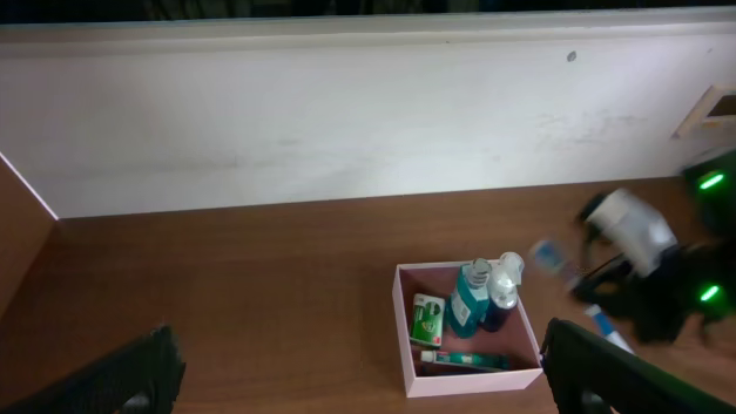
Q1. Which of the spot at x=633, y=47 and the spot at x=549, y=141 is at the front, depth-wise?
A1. the spot at x=633, y=47

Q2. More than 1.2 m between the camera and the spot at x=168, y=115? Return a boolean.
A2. false

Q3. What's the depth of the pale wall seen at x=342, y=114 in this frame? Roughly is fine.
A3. about 0.73 m

